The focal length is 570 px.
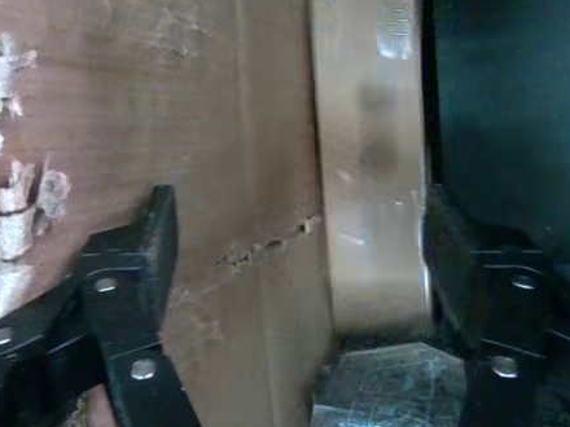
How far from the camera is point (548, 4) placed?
0.989 ft

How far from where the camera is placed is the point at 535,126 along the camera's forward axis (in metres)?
0.318

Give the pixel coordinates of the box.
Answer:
(368, 132)

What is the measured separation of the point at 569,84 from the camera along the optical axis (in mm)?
307

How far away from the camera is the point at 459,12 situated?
0.317 metres

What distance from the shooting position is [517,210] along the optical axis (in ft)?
1.079

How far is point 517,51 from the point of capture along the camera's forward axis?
0.312 m

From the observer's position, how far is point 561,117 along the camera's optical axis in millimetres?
312

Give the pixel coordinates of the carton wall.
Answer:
[143,67]

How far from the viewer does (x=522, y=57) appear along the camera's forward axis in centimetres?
31.2

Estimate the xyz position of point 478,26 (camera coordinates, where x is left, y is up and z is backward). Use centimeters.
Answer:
(-10.8, 10.5, -31.6)
